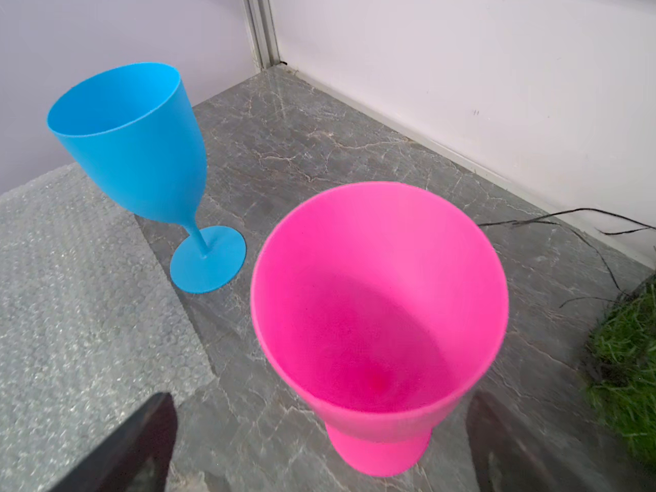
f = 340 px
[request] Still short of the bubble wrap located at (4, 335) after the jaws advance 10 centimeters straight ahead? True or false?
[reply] True
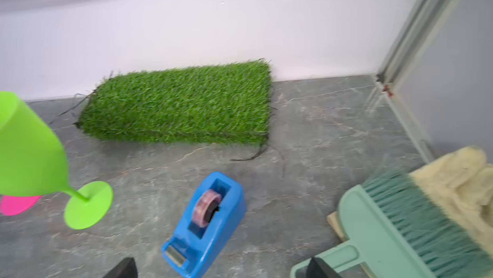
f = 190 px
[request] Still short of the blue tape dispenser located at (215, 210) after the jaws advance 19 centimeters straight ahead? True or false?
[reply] False
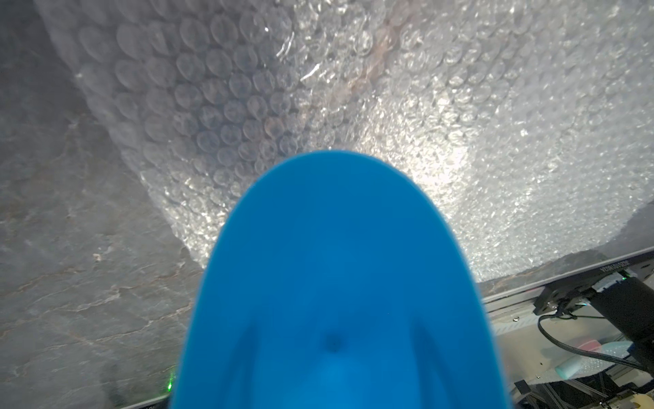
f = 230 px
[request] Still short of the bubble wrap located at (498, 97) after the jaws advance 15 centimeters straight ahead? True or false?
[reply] False
